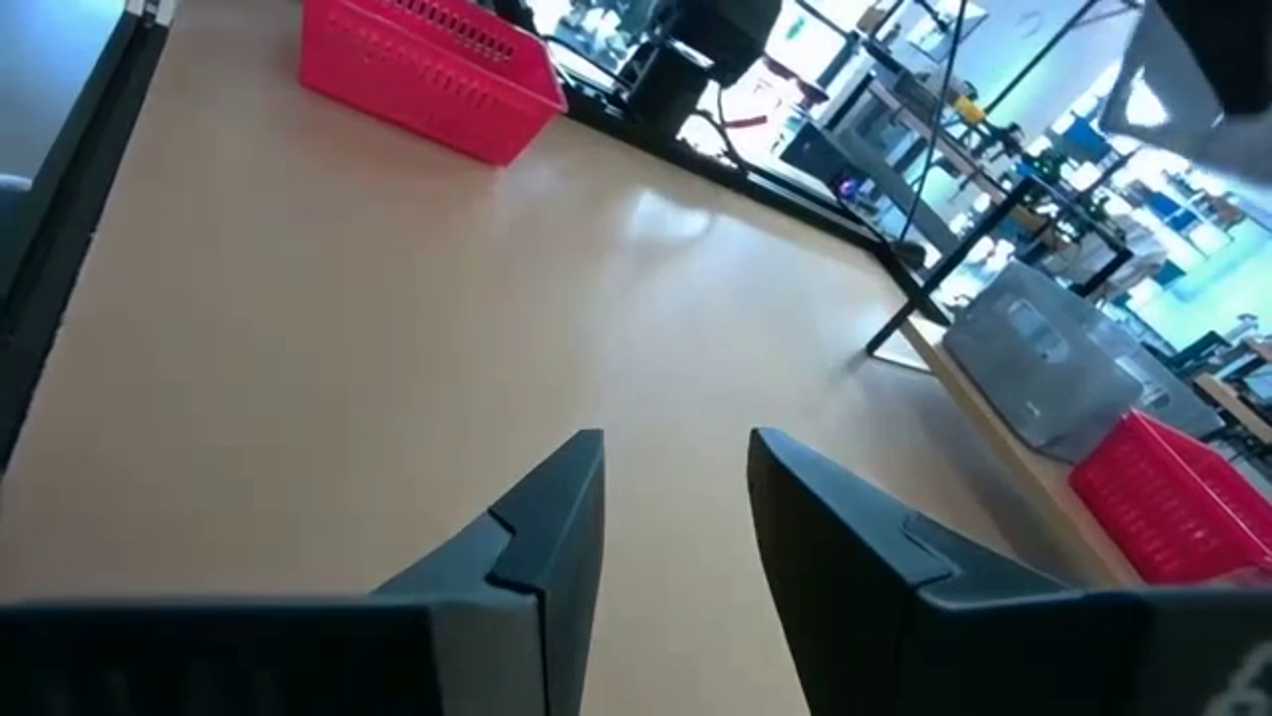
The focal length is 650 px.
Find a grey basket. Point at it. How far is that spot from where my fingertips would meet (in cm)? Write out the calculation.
Where the fingertips would meet: pixel (699, 472), depth: about 10.9 cm
Grey basket: pixel (1062, 370), depth: about 45.1 cm
Ahead = object depth - fingertip depth = 45.1 - 10.9 = 34.2 cm
Right of the fingertips: about 28.7 cm
Down from the fingertips: about -1.2 cm
Total distance = sqrt(ahead^2 + right^2 + down^2) = sqrt(34.2^2 + 28.7^2 + (-1.2)^2) = 44.7 cm
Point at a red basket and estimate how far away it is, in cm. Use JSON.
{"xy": [422, 60], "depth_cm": 34.7}
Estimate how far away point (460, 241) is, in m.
0.33
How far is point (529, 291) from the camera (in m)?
0.33
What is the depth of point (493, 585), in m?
0.06
